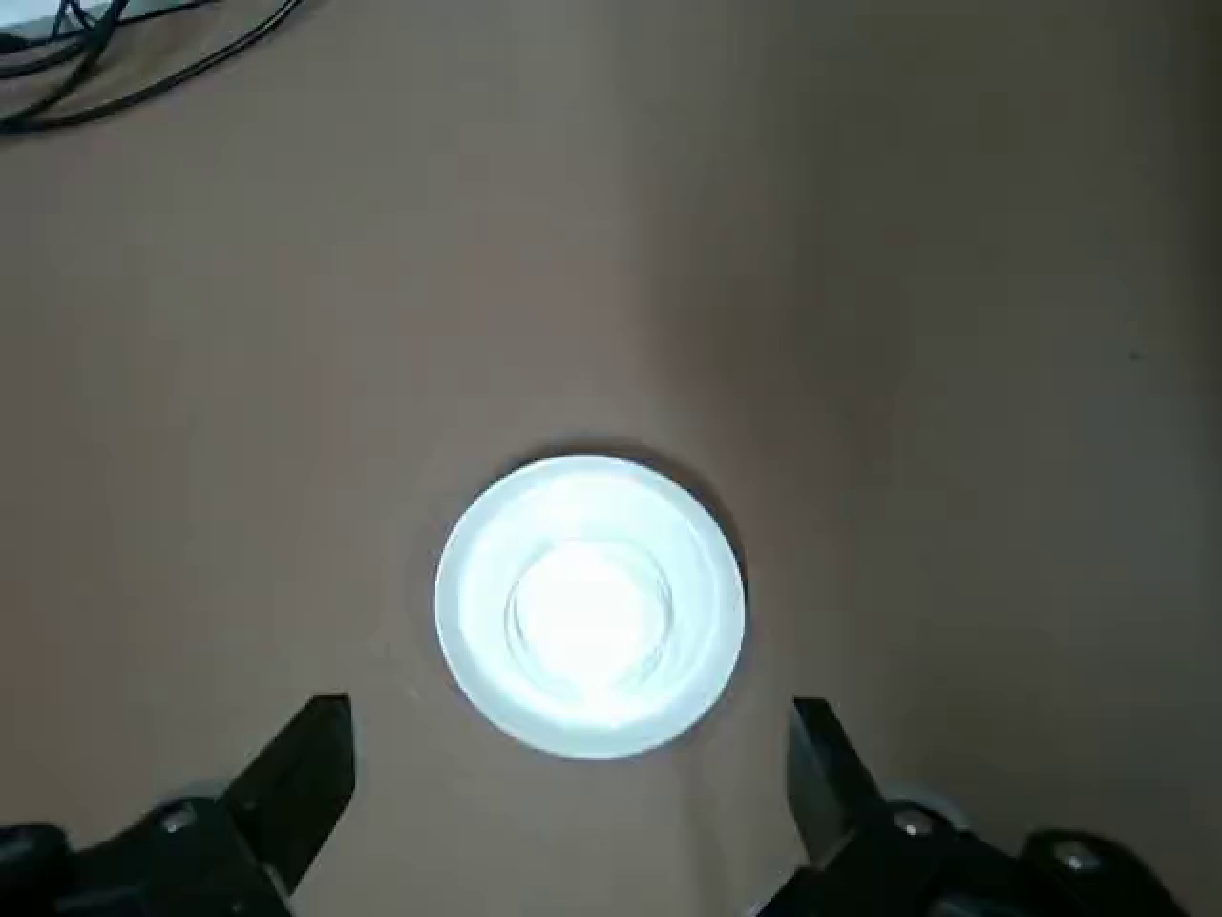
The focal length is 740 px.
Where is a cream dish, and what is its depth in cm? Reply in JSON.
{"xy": [590, 602], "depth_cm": 45.3}
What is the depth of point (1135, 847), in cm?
44.1
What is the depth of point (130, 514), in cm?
47.9
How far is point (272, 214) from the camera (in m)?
0.445
